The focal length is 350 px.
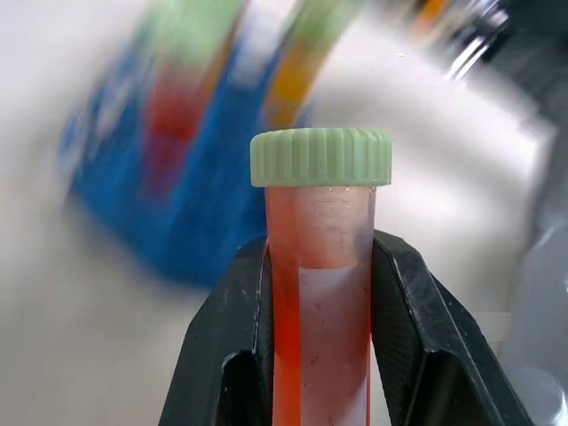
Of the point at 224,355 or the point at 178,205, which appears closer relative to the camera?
the point at 224,355

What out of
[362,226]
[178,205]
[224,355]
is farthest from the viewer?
[178,205]

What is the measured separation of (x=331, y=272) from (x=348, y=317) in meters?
0.012

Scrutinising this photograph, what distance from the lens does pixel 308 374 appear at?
8.2 centimetres

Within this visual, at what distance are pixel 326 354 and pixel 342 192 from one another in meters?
0.038

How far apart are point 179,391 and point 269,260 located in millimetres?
37

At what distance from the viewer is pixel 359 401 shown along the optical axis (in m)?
0.086

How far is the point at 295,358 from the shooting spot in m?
0.083

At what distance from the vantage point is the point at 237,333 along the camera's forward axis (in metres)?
0.060

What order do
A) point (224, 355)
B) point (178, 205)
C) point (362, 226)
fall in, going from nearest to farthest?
point (224, 355) → point (362, 226) → point (178, 205)

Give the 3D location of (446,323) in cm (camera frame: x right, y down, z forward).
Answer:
(2.8, 1.9, 6.0)

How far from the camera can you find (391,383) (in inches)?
2.72

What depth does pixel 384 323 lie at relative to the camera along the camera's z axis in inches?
2.93

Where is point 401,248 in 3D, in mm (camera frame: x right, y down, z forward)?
(27, 7, 79)

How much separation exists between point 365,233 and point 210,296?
37 mm

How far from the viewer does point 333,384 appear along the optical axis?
82 mm

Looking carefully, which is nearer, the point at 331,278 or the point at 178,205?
the point at 331,278

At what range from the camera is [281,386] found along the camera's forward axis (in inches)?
3.35

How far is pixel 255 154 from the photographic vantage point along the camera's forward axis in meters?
0.082

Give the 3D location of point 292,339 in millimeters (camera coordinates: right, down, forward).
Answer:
(2, 29, 82)

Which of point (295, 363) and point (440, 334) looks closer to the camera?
point (440, 334)

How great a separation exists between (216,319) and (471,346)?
4.4cm

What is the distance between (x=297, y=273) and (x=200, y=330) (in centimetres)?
2.6
